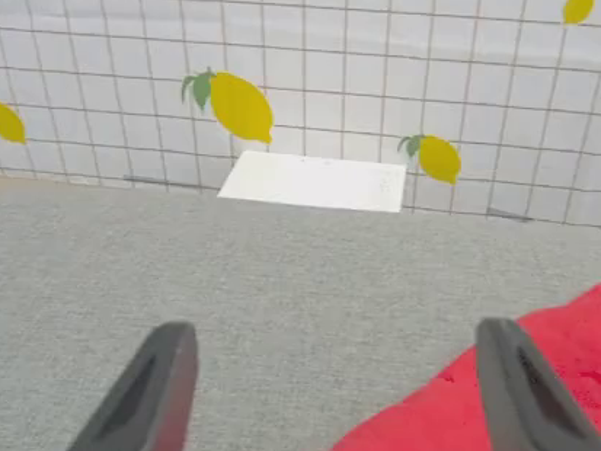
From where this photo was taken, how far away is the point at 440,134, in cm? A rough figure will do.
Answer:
I'd say 88 cm.
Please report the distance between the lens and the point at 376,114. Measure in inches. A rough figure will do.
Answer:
It's about 35 in away.
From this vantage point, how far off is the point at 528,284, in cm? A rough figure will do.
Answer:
Looks like 34 cm.
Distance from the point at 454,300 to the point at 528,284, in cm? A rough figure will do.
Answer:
The distance is about 4 cm.
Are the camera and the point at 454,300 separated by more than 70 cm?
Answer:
No
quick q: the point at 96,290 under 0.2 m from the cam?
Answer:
No
